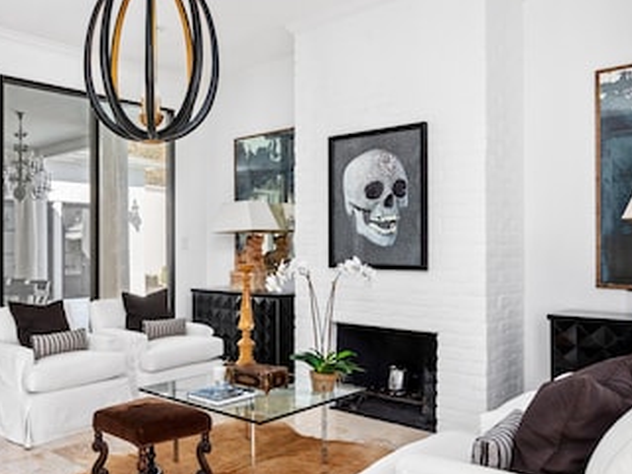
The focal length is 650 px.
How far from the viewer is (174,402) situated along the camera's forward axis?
132 inches

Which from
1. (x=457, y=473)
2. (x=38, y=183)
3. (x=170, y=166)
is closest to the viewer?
(x=457, y=473)

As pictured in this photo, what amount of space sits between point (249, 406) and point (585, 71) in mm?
3031

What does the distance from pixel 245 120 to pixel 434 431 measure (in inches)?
134

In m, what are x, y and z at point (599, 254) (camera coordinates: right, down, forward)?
(1.71, 0.11, 4.39)

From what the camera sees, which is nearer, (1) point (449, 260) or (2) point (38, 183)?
(1) point (449, 260)

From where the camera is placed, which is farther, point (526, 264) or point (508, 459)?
point (526, 264)

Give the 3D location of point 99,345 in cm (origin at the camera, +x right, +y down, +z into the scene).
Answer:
(-155, 78, 447)

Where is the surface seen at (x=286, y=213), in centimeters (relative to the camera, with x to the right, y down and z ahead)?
(-29, -21, 592)

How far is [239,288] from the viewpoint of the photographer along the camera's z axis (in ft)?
19.8

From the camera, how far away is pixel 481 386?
14.0 ft

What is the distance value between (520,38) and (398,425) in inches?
108

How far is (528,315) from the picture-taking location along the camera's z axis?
15.3 feet

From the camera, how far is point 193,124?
2967 mm

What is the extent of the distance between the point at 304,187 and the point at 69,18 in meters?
2.22

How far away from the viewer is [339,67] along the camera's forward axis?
4.96 metres

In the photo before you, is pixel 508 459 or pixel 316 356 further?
pixel 316 356

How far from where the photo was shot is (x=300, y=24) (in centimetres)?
511

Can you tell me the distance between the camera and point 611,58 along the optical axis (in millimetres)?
4392

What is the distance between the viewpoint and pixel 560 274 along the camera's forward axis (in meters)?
4.56

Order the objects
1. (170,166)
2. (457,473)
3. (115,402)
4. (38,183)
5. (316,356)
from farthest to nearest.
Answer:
(170,166) → (38,183) → (115,402) → (316,356) → (457,473)

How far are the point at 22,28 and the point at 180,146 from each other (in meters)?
1.94

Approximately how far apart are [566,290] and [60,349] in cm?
331
